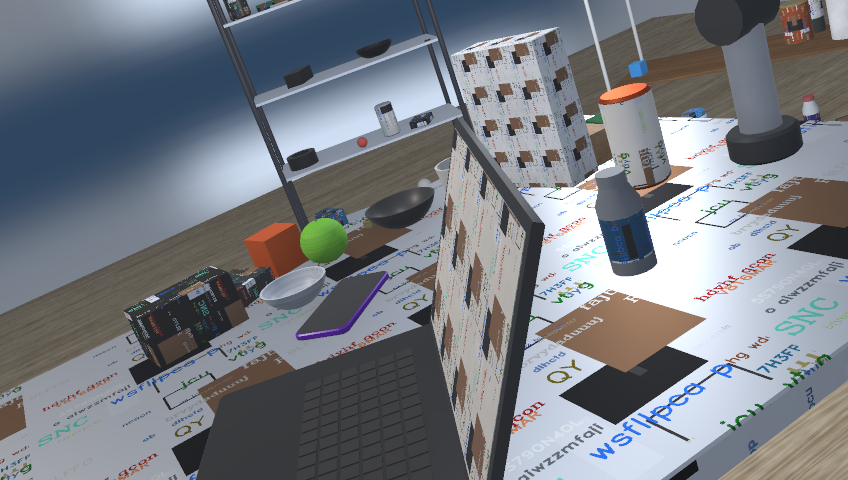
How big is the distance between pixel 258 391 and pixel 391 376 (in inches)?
6.17

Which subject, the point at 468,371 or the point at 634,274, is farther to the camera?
the point at 634,274

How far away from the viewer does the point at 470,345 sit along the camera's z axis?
2.034ft

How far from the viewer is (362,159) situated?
5.721 m

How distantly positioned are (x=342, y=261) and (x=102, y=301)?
379.7cm

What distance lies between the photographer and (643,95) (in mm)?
1007

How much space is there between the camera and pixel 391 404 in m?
0.732

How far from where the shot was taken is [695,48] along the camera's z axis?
17.959 ft

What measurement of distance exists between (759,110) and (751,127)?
0.90 inches

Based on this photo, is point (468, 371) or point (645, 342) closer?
point (468, 371)

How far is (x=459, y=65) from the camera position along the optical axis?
119.5 centimetres

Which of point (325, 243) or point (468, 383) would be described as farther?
point (325, 243)

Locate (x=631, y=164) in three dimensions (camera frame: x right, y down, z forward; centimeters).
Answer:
(25.9, -9.4, 103.6)

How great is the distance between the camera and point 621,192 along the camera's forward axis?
81.3 centimetres

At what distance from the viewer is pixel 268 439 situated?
0.749 meters

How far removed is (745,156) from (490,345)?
58.9 cm

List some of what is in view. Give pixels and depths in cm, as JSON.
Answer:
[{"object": "can", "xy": [635, 134], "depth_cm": 101.9}, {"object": "bowl", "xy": [400, 205], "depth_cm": 128.6}]

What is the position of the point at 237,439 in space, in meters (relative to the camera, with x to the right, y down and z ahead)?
(-0.173, 0.185, 0.768)
